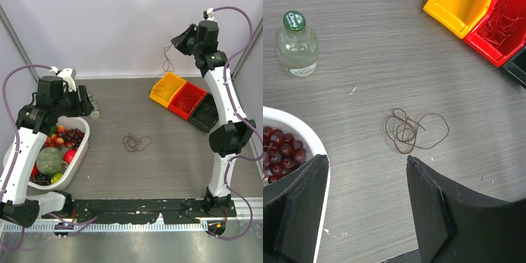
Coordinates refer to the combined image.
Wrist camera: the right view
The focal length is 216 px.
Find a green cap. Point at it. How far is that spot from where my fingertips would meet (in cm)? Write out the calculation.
Where the fingertips would meet: pixel (366, 159), depth ≈ 14.9 cm
Green cap: pixel (294, 21), depth ≈ 27.0 cm
Ahead = object depth - fingertip depth = 27.0 - 14.9 = 12.1 cm
Right of the fingertips ≈ -9.4 cm
Down from the fingertips ≈ -16.0 cm
Total distance = √(ahead² + right² + down²) = √(12.1² + (-9.4)² + (-16.0)²) = 22.2 cm
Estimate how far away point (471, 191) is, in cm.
8.5
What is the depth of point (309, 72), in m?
0.398
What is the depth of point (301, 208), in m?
0.089
